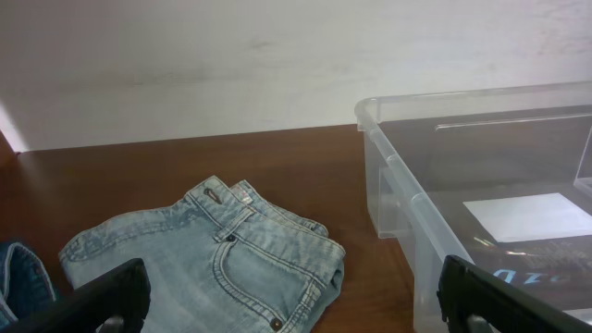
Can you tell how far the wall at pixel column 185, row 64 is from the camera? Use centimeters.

56.7

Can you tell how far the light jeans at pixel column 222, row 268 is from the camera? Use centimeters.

28.2

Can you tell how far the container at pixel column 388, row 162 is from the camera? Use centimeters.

21.0

